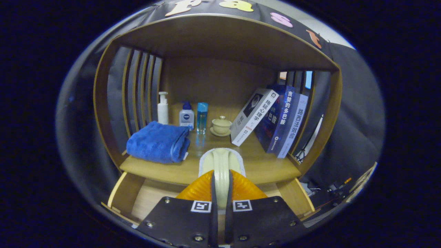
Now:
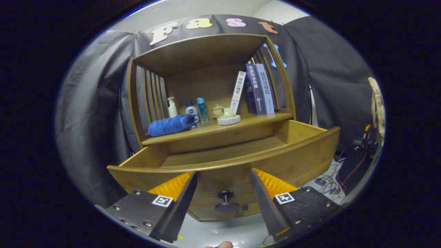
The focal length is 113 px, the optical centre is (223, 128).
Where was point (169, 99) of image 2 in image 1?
[161, 94]
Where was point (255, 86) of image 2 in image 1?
[282, 122]
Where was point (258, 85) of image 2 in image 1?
[286, 122]
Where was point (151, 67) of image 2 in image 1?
[144, 46]
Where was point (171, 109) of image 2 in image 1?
[160, 108]
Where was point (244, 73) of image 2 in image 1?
[275, 96]
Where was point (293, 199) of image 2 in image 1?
on the gripper
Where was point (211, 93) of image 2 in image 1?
[219, 96]
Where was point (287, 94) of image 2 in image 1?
[311, 154]
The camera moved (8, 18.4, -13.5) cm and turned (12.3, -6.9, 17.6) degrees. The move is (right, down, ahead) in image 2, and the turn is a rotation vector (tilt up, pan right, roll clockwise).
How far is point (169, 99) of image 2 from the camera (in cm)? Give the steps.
Match in image 1: (161, 94)
Lens distortion: too large to triangulate
Estimated depth ~ 54.1 cm
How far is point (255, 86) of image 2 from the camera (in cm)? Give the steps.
Match in image 1: (282, 122)
Lens distortion: too large to triangulate
Estimated depth ~ 43.6 cm
